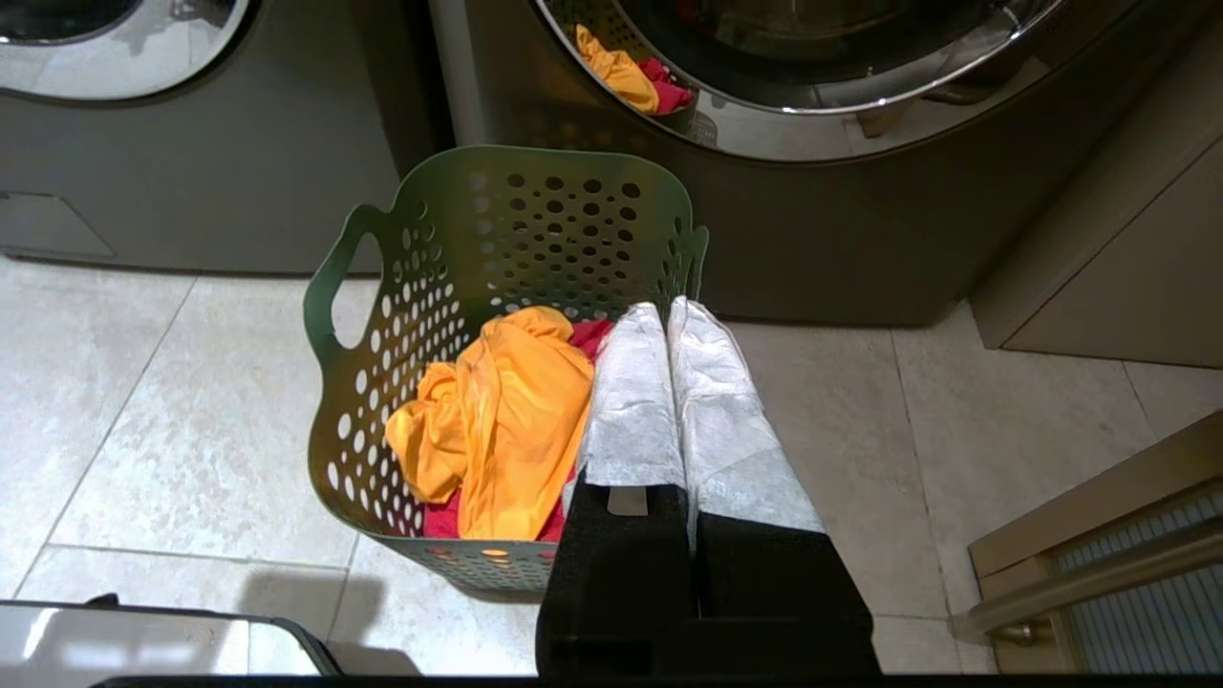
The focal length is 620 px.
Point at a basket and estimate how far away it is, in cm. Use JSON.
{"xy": [520, 227], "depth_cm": 68.5}
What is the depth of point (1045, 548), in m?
0.606
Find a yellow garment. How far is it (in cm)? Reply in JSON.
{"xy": [609, 63], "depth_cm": 56.5}
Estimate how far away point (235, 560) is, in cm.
66.9
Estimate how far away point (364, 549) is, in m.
0.683
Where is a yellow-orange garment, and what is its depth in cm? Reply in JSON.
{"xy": [485, 431], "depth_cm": 59.2}
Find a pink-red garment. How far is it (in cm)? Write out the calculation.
Pixel: (673, 94)
Edges: (659, 61), (674, 109)
Size in pixels = sqrt((674 - 659)^2 + (109 - 61)^2) = 50 px
Real size ≈ 4.7 cm
Depth = focal length * real size / size in pixels = 620 * 4.7 / 50 = 58.3 cm
